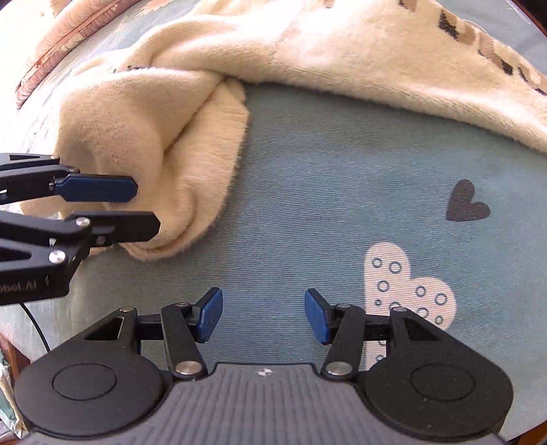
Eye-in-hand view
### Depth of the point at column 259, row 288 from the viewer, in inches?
7.5 inches.

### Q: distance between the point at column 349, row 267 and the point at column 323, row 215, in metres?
Looks like 0.043 metres.

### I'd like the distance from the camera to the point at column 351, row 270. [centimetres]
The depth is 17.4 centimetres.

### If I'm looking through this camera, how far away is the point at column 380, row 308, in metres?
Roughly 0.162 metres from the viewpoint.

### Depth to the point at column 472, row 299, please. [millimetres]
About 141 millimetres.

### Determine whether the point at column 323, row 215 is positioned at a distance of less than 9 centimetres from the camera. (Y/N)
N

